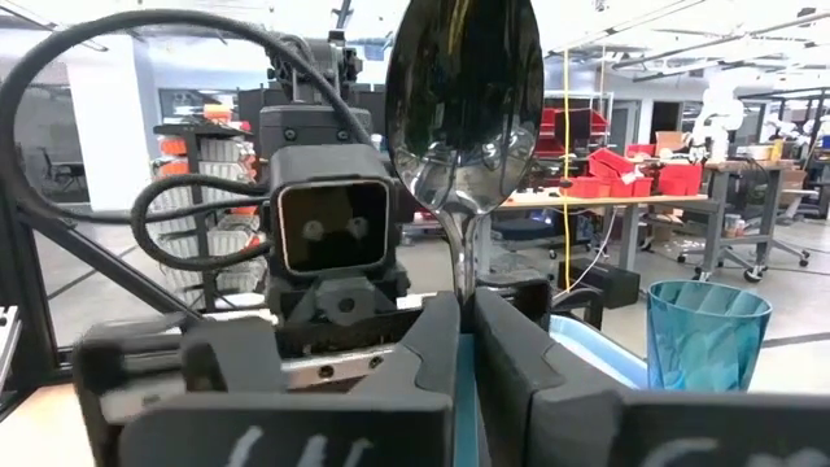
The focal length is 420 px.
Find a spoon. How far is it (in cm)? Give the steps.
Pixel: (466, 109)
Endpoints: (393, 164), (529, 164)
Span in the image = 529 - 393 = 136 px
Physical span: about 3.7 cm
Distance from the camera = focal length * physical span / span in the image = 420 * 3.7 / 136 = 11.4 cm
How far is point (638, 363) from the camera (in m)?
0.491
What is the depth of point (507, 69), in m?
0.105
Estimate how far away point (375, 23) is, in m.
4.430
